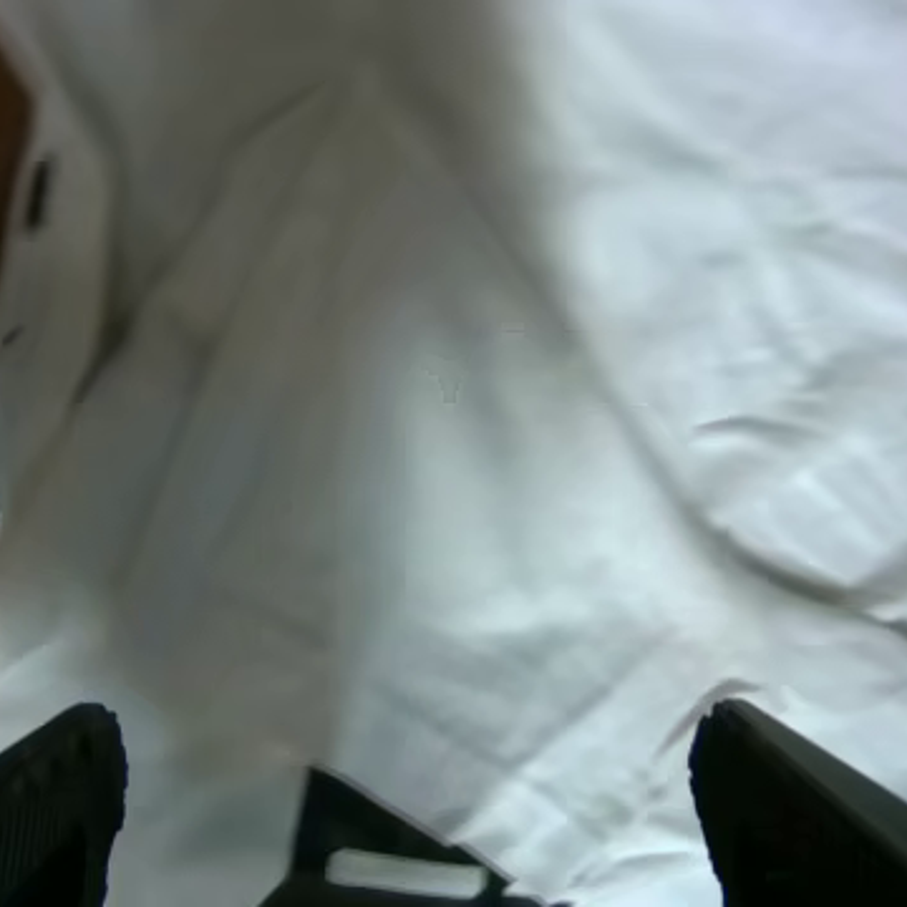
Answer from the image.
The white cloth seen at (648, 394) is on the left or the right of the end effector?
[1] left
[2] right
2
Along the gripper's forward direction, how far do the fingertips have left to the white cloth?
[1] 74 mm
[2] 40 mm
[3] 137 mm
3
